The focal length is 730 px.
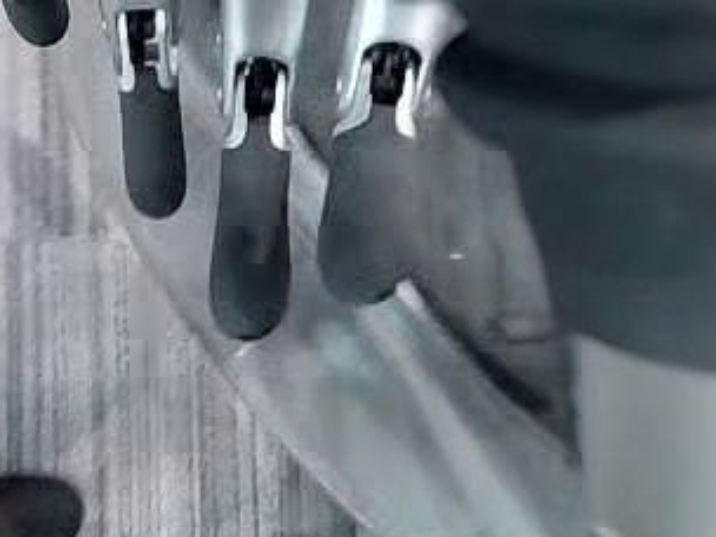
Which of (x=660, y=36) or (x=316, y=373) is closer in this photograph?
(x=660, y=36)

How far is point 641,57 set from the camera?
0.184 feet

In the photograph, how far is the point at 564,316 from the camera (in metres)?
0.07

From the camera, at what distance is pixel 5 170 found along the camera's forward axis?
1.749 feet

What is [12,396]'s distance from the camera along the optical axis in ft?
1.76

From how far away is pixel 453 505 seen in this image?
180 millimetres

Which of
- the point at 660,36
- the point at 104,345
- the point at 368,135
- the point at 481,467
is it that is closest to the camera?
the point at 660,36

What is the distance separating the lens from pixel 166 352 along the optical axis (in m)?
0.59

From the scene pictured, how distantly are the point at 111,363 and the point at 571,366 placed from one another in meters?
0.55

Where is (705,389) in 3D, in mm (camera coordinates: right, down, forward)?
(28, 10, 67)

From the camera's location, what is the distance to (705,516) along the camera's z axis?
7.5cm

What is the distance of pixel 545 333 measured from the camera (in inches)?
6.57

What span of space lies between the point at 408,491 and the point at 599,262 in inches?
5.07

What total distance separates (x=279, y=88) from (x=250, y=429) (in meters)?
0.54

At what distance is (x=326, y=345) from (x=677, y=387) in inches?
4.58

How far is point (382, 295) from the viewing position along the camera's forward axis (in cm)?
16.1

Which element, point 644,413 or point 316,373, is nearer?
point 644,413

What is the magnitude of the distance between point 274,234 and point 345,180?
17mm

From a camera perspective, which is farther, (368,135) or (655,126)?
(368,135)

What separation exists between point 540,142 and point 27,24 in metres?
0.11

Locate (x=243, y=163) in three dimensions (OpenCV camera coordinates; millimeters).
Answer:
(-20, -18, 126)

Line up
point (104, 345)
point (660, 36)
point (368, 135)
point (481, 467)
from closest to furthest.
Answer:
point (660, 36) < point (368, 135) < point (481, 467) < point (104, 345)

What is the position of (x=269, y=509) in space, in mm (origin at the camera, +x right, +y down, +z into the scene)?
(-77, 205, 635)
